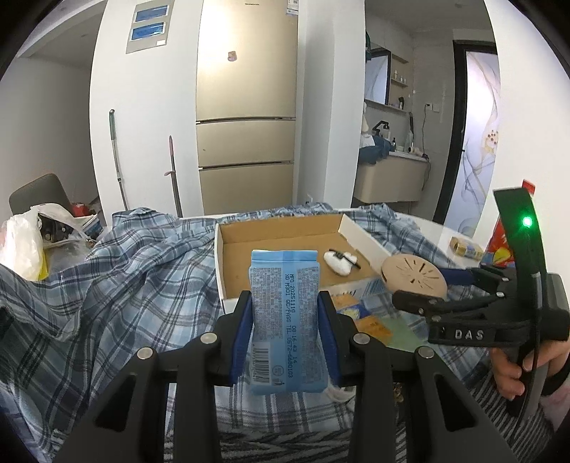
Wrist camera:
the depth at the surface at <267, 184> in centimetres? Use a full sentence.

From where the picture was taken, the surface at <267, 184> is about 118.3 centimeters away.

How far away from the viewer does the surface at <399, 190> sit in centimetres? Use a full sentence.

The surface at <399, 190> has a depth from the camera of 158.4 centimeters.

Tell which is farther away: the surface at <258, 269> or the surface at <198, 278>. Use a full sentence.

Between the surface at <198, 278> and the surface at <258, 269>, the one that lies farther from the camera is the surface at <198, 278>.

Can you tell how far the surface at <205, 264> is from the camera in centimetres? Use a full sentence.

The surface at <205, 264> lies at roughly 32.0 centimeters from the camera.

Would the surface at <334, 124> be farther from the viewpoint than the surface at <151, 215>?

Yes.

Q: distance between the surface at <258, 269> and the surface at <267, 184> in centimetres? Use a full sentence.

The distance of the surface at <258, 269> from the surface at <267, 184> is about 112.2 centimeters.

